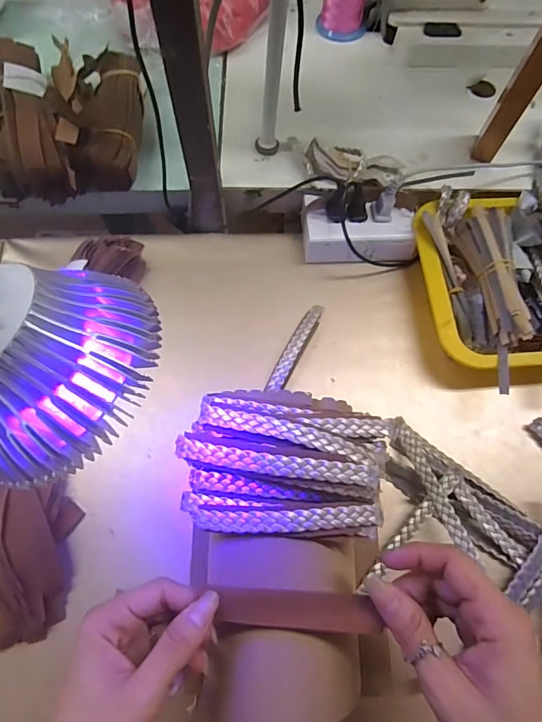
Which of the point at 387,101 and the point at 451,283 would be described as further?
the point at 387,101

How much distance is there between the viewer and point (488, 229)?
1.437 ft

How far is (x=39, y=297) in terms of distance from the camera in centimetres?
14.1

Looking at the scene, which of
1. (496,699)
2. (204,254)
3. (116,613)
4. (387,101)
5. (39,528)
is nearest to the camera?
(496,699)

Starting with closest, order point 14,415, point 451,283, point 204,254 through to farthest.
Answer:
point 14,415
point 451,283
point 204,254

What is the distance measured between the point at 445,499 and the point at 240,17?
619 mm

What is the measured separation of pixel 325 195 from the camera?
46.5 centimetres

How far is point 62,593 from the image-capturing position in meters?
0.355

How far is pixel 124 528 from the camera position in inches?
14.94

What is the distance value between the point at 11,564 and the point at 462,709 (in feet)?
1.081

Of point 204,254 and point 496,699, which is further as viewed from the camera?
point 204,254

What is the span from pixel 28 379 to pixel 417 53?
0.638 meters

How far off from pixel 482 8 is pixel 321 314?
494 mm

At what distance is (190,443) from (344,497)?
10.7cm

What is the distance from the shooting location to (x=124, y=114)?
0.466 m

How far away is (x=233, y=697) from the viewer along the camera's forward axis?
0.816ft

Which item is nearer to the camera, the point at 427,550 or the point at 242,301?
the point at 427,550

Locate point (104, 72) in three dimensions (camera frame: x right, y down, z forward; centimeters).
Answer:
(-19.1, -33.2, 49.5)

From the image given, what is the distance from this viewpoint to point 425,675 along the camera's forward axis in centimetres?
22.1

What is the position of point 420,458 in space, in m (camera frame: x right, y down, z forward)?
(0.133, 0.087, 0.383)

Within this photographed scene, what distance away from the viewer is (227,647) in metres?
0.265

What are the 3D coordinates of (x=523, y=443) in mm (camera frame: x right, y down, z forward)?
(241, 79, 409)

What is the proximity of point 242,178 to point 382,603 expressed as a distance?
430mm
